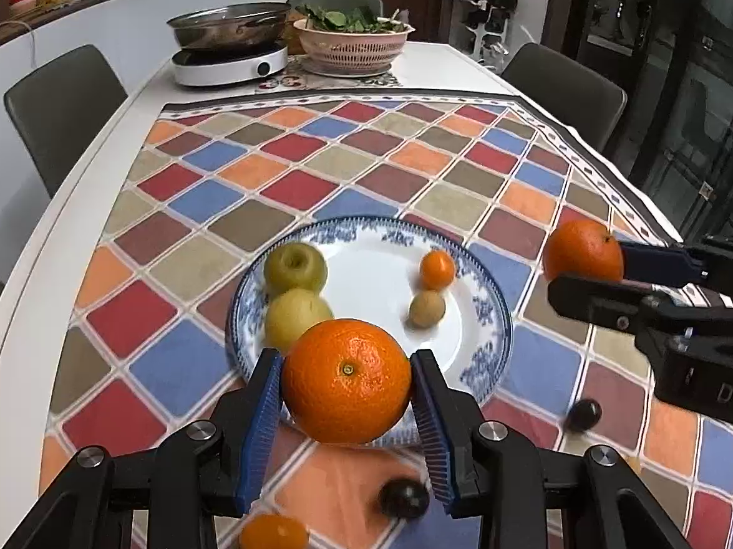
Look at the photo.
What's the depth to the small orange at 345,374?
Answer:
Close to 9.6 centimeters.
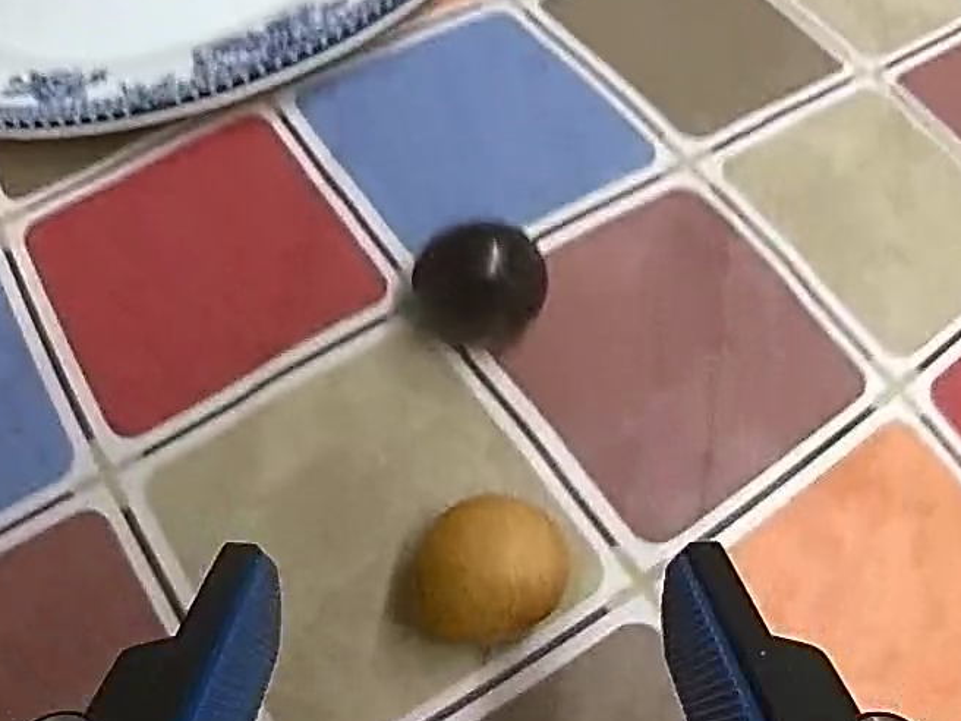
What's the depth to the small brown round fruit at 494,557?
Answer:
Close to 14.4 centimeters.
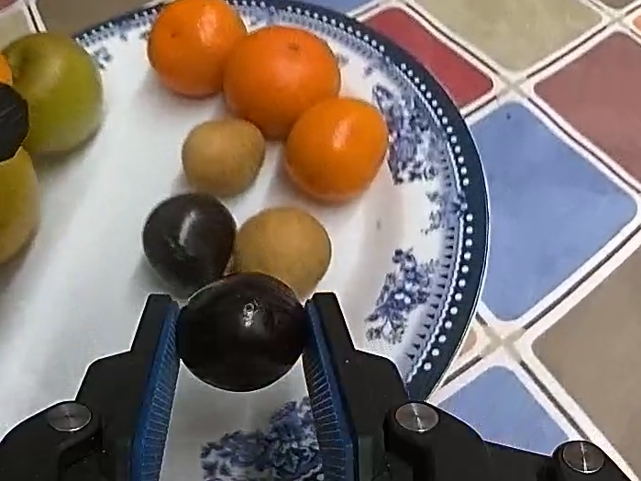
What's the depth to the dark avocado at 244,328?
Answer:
Close to 10.6 centimeters.
